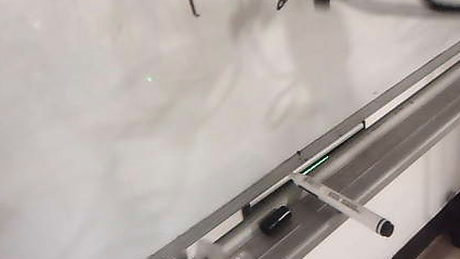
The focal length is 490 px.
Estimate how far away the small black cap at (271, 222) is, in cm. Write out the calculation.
True size ~ 3.6 cm
Edges: (262, 231), (288, 208)
Size in pixels = sqrt((288 - 262)**2 + (231 - 208)**2) = 35 px
Distance = focal length * true size / size in pixels = 490 * 3.6 / 35 = 50.4 cm
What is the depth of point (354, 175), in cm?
54.1
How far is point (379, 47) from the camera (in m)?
0.569
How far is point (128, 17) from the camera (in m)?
0.343
